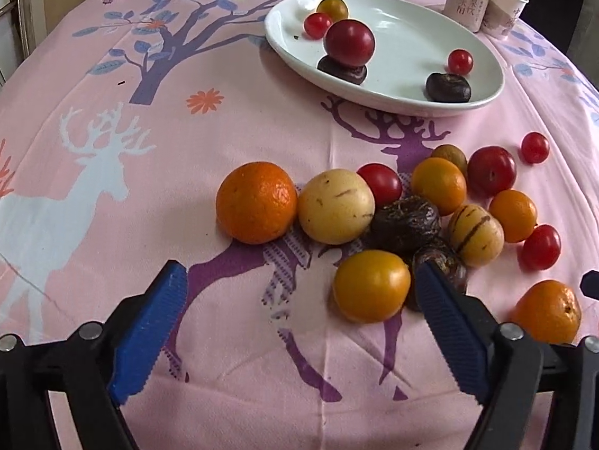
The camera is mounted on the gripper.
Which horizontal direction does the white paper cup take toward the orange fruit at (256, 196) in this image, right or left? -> left
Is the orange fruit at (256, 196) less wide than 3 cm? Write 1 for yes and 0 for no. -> 0
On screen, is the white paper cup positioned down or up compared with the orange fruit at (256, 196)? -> up
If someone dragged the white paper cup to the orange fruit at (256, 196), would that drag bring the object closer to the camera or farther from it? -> closer
